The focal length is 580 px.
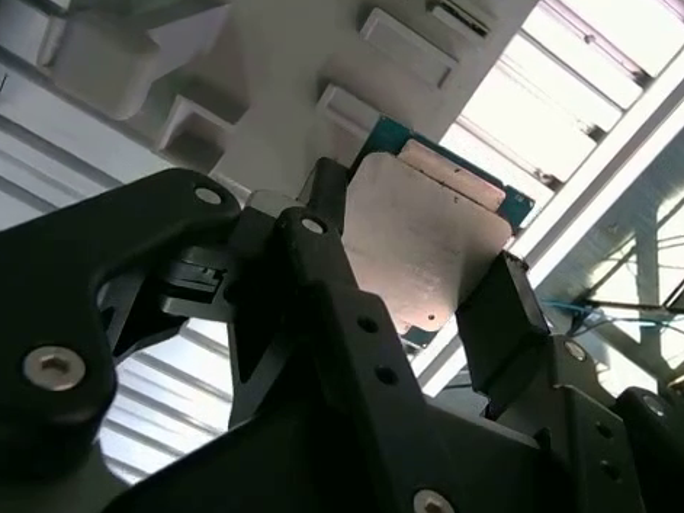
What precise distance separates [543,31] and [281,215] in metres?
0.269

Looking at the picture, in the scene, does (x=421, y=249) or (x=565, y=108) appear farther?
(x=565, y=108)

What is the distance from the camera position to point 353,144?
35.1 centimetres

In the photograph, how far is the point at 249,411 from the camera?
0.098 m

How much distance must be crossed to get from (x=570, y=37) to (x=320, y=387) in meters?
0.310

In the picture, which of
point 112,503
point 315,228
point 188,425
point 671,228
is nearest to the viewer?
point 112,503

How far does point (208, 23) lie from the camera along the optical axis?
301 millimetres

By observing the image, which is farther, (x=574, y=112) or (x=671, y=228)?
(x=671, y=228)

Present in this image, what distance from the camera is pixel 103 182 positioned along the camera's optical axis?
0.380 meters

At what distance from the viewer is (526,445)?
0.090 meters

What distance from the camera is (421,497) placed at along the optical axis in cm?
6.4

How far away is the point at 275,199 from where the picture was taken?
129 mm

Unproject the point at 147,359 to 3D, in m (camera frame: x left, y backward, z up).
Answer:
(0.148, -0.446, -0.079)

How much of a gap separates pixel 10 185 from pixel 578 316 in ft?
4.037

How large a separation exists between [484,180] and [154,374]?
376 millimetres

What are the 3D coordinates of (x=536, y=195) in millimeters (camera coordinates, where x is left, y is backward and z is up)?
(-127, -367, 40)

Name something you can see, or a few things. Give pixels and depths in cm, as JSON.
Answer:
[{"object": "cpu", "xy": [436, 225], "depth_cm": 14.4}]

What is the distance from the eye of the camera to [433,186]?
0.139m
